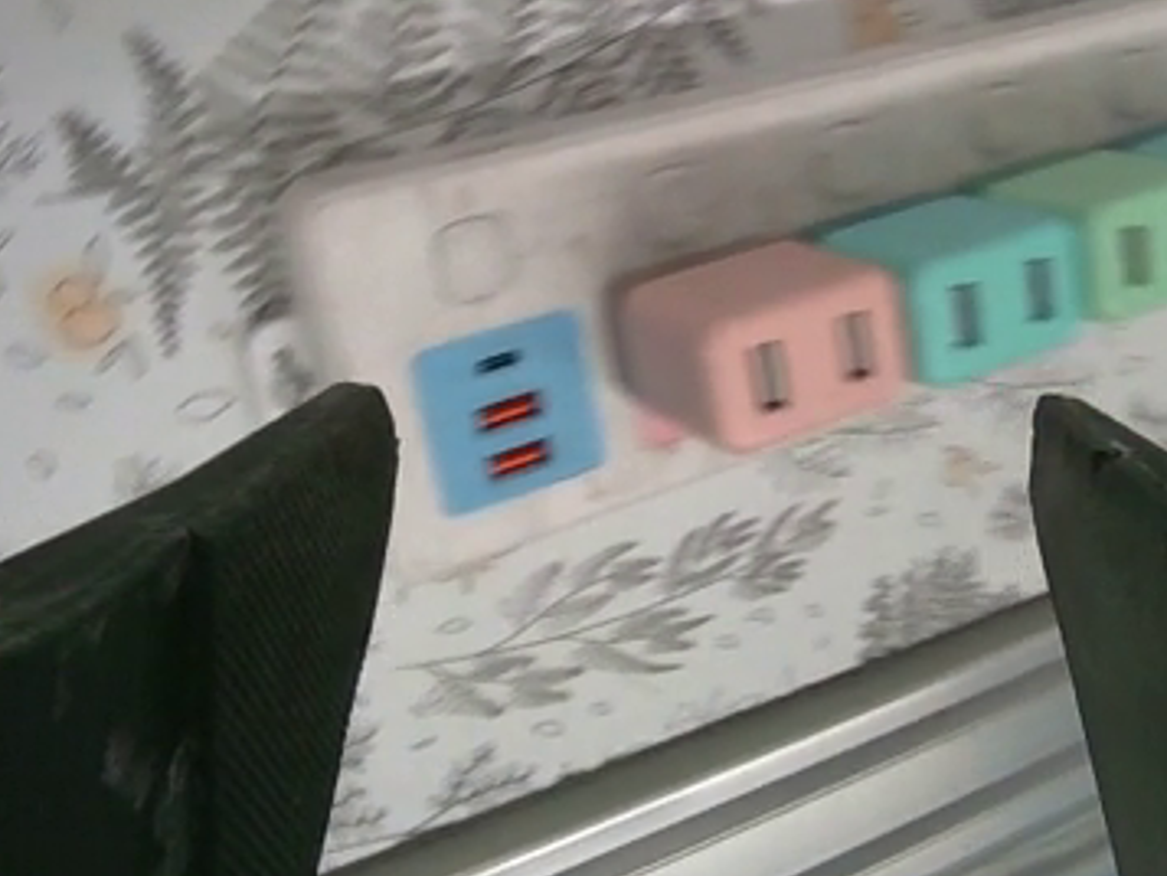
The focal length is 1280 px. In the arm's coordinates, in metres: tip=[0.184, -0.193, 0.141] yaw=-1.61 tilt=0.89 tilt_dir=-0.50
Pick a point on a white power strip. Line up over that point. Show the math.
White power strip: pixel (459, 243)
Going straight down, the gripper lands at: (451, 306)
Gap right in the image ≈ 0.002 m
Gap up in the image ≈ 0.012 m
Image right, in the arm's axes = (cos(yaw), sin(yaw)) = (cos(-1.61), sin(-1.61)) = (-0.039, -0.999)
Image up, in the arm's axes = (-sin(yaw), cos(yaw)) = (0.999, -0.039)
Move = gap right × image right + gap up × image up = 0.002 × (-0.039, -0.999) + 0.012 × (0.999, -0.039) = (0.012, -0.002) m
Target = tip + move = (0.184, -0.193) + (0.012, -0.002) = (0.196, -0.195) m
Length of the move = √(0.012² + (-0.002)²) = 0.012 m
Already lined up (within 0.02 m)? 0.012 < 0.02, so yes
